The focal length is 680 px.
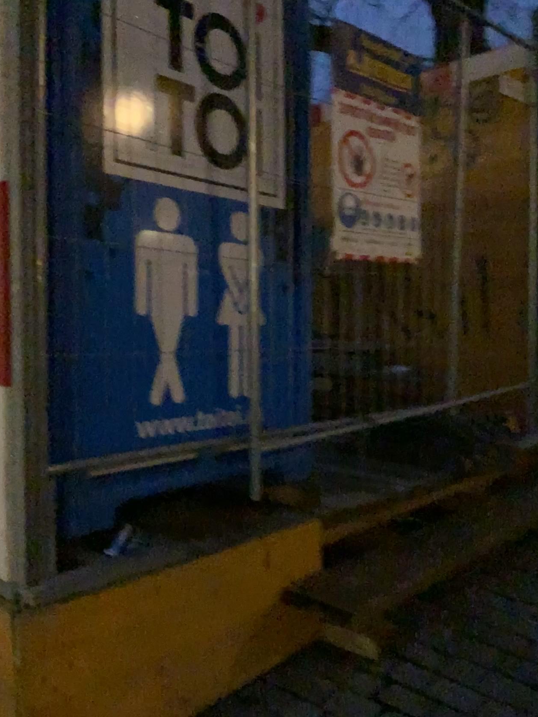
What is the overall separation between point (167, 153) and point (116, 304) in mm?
502

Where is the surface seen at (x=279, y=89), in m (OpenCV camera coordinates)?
(0.04, -0.96, 2.44)

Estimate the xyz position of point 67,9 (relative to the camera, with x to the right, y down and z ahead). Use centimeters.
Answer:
(-54, -93, 181)

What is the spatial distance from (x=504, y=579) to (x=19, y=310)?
220 centimetres

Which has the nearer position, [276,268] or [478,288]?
[276,268]

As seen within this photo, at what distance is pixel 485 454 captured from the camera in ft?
10.5

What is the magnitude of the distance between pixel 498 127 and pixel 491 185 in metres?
0.31

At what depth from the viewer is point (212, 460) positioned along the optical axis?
2329 millimetres

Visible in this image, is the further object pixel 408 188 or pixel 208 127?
pixel 408 188

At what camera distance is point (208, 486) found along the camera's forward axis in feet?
8.69

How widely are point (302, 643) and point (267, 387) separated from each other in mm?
891

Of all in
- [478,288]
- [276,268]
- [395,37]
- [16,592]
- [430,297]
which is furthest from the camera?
[430,297]

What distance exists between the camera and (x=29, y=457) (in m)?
1.70

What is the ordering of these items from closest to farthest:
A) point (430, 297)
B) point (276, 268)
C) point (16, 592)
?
1. point (16, 592)
2. point (276, 268)
3. point (430, 297)

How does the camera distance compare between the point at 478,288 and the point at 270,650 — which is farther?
the point at 478,288

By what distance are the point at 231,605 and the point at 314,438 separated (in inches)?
27.0

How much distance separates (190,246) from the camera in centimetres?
216

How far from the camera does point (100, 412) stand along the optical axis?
6.35 feet

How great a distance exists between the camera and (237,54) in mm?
2308

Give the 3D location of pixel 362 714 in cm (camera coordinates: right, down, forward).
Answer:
(27, 104, 201)

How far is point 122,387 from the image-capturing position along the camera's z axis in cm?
199

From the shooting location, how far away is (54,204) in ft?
5.91

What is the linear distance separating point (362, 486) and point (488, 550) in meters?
0.62
